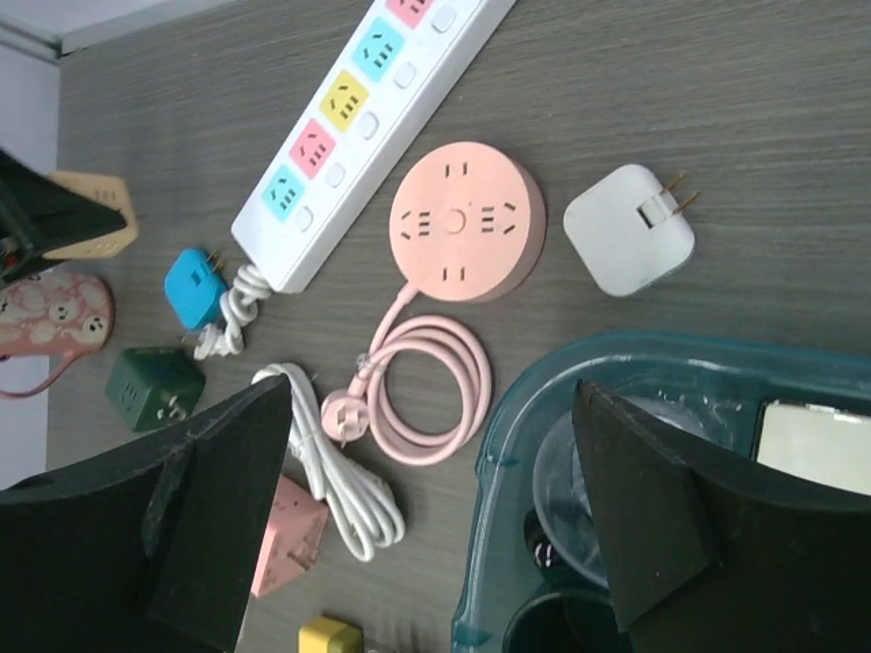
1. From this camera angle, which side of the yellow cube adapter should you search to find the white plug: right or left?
Right.
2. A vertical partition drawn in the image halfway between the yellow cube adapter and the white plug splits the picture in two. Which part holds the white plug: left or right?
Right.
